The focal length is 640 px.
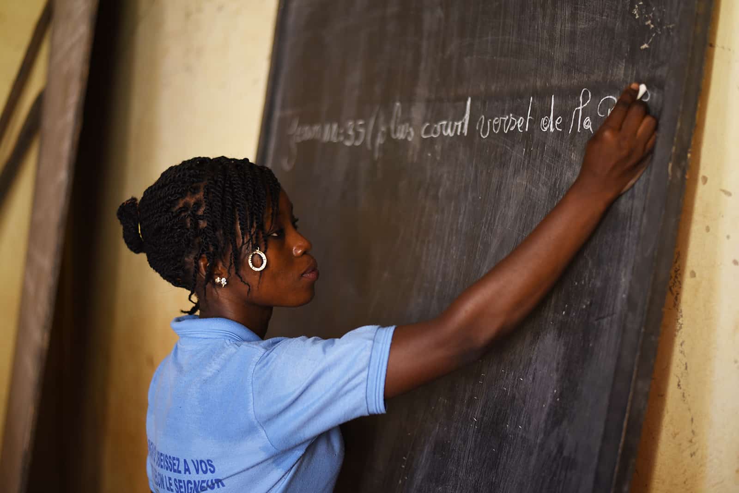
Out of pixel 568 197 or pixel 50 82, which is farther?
pixel 50 82

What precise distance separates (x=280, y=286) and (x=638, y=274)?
21.3 inches

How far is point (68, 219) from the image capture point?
2754mm

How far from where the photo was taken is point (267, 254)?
1.04 m

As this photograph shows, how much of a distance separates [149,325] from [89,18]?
1079 mm

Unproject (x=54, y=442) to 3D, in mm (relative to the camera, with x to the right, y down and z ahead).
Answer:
(-1404, 874, 2871)

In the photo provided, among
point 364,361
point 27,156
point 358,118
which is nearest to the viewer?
point 364,361

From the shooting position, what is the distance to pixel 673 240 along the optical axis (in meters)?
0.84

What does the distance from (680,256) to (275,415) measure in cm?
62

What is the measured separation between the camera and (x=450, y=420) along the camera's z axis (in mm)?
1121

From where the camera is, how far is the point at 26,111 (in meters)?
2.61

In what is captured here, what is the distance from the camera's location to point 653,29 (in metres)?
0.89

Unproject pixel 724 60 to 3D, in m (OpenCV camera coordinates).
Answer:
(0.50, -0.26, 0.91)

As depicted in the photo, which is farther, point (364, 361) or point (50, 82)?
point (50, 82)

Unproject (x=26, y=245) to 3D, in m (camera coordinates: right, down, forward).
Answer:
(-1.38, 0.00, 2.58)

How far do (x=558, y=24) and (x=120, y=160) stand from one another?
1991 millimetres

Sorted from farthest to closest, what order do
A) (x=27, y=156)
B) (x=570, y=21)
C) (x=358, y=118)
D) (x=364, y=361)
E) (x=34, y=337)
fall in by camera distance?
(x=27, y=156) > (x=34, y=337) > (x=358, y=118) > (x=570, y=21) > (x=364, y=361)

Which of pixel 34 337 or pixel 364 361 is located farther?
pixel 34 337

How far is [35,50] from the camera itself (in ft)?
8.52

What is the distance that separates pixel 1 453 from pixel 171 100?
1.47 m

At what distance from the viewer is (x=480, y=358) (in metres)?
1.08

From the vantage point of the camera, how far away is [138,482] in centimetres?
243

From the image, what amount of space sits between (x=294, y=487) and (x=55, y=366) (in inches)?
88.2
